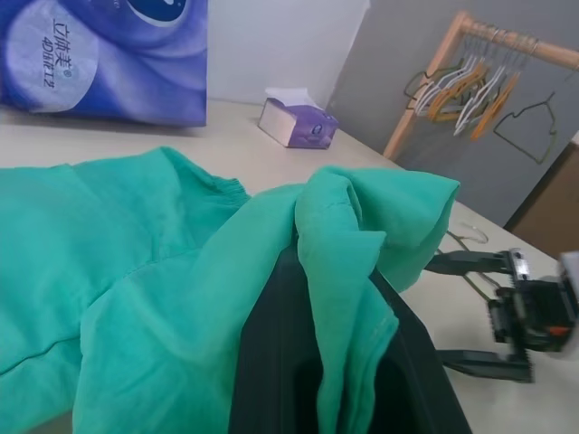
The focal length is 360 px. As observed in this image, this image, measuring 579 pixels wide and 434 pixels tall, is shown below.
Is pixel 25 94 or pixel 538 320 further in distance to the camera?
pixel 25 94

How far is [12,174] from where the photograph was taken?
0.827ft

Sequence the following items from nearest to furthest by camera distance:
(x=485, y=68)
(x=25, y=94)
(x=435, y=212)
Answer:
1. (x=435, y=212)
2. (x=25, y=94)
3. (x=485, y=68)

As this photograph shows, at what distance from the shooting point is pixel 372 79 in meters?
0.90

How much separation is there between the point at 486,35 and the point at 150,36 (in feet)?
1.90

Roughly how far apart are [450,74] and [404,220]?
65.3 centimetres

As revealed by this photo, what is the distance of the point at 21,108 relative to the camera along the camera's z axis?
0.37 meters

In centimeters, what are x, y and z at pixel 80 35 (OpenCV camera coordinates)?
(-23.3, -20.2, 38.8)

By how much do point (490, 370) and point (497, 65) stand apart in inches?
23.57

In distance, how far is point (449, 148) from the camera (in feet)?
2.70

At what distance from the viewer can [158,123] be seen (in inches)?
18.66

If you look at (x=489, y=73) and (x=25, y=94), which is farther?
(x=489, y=73)

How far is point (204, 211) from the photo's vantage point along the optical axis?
0.956ft

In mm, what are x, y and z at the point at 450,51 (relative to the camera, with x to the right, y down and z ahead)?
(316, -329, 697)

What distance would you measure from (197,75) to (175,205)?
294 mm

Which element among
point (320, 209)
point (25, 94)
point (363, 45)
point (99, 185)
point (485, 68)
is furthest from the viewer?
point (363, 45)

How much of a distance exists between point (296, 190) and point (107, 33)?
41.9 centimetres

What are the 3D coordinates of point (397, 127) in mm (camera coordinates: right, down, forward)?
(240, -204, 800)

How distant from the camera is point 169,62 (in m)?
0.46

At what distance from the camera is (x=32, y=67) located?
1.194 ft

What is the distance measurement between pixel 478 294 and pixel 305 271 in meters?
0.42

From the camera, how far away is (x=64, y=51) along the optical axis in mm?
380

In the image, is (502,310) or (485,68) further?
(485,68)
